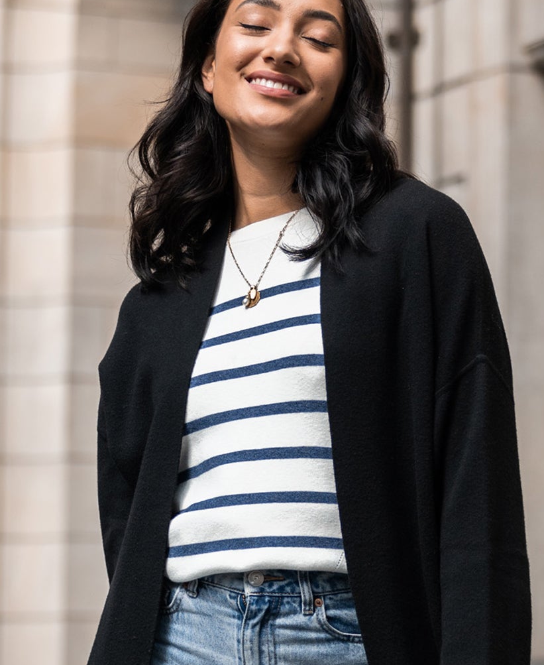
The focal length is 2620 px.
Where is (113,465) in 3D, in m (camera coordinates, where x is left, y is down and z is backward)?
(0.22, 0.19, -3.74)

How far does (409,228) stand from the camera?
3.51m

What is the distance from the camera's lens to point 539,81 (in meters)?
10.7

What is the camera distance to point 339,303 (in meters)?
3.49

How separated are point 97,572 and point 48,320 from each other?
4.57 feet

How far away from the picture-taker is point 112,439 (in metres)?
3.75

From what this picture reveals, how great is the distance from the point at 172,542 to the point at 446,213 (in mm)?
575

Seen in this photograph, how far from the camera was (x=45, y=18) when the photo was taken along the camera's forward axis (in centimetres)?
1469

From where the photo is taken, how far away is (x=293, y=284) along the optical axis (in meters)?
3.59

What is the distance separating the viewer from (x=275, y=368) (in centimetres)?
352

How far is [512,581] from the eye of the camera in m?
3.34

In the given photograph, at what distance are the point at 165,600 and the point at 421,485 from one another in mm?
402

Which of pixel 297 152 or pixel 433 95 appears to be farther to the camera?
pixel 433 95

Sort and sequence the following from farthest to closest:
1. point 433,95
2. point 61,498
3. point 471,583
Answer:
point 61,498 → point 433,95 → point 471,583

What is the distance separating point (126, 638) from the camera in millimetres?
3511

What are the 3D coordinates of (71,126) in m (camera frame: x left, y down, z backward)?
(1.10, -1.13, -14.41)

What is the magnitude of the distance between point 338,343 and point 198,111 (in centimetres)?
52

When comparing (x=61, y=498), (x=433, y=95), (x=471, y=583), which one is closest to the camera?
(x=471, y=583)

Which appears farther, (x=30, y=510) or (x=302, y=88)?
(x=30, y=510)

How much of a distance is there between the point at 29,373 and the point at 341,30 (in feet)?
35.5

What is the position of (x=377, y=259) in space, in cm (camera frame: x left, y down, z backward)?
(-14, -10, -351)

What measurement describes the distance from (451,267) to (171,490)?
1.59 feet

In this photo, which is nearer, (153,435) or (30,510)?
(153,435)
